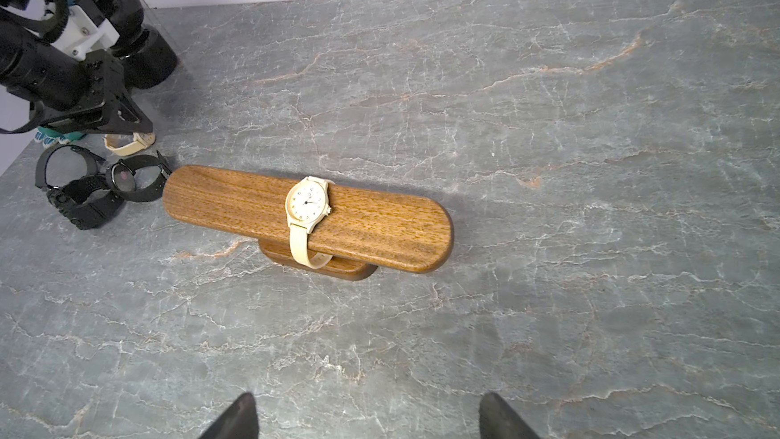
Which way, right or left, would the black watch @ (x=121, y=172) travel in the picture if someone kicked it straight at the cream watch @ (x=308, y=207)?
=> Right.
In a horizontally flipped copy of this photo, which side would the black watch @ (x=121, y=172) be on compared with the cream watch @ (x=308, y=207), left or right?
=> Right.
